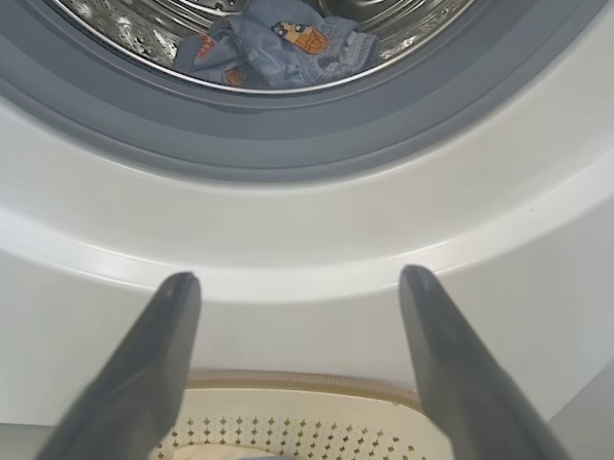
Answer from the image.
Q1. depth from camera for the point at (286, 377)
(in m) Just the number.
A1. 0.380

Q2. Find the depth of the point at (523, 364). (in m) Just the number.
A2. 0.391

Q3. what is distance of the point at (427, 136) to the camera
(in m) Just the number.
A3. 0.261

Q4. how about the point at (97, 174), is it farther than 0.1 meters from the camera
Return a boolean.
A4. true

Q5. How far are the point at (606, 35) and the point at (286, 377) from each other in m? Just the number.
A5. 0.294

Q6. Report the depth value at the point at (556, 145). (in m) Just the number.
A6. 0.262

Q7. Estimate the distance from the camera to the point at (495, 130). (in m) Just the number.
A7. 0.260

